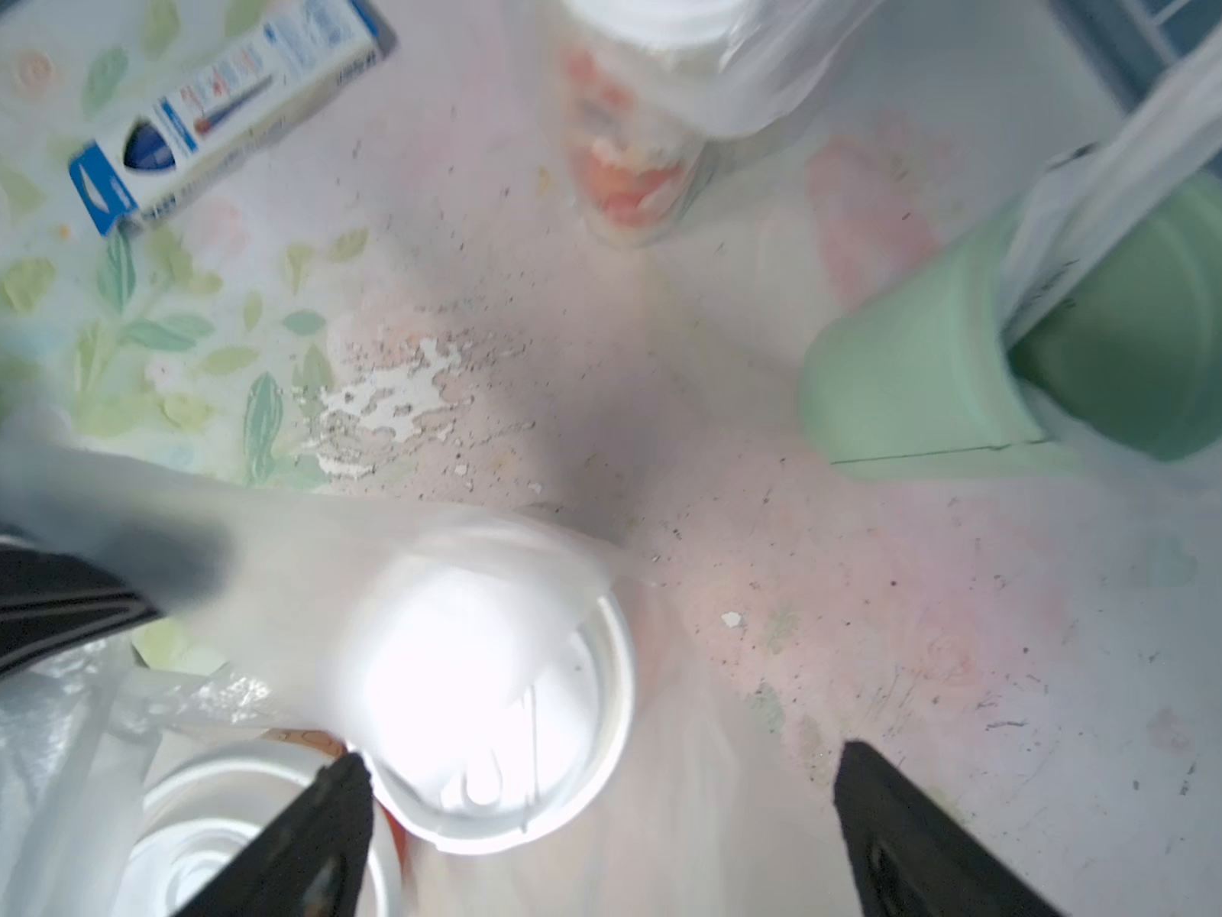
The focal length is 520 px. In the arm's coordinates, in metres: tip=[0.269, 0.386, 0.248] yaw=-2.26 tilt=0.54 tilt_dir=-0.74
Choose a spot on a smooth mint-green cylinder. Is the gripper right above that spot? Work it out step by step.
Smooth mint-green cylinder: at (1152, 351)
Going straight down, the gripper lands at: (581, 590)
Offset right in the image ≈ 0.241 m
Offset up in the image ≈ 0.112 m
Image right, in the arm's axes = (cos(yaw), sin(yaw)) = (cos(-2.26), sin(-2.26)) = (-0.636, -0.772)
Image up, in the arm's axes = (-sin(yaw), cos(yaw)) = (0.772, -0.636)
Move = offset right × image right + offset up × image up = 0.241 × (-0.636, -0.772) + 0.112 × (0.772, -0.636) = (-0.067, -0.257) m
Target = tip + move = (0.269, 0.386) + (-0.067, -0.257) = (0.202, 0.129) m
Distance to move = √((-0.067)² + (-0.257)²) = 0.266 m
Lined up (within 0.02 m)? 0.266 ≥ 0.02, so no
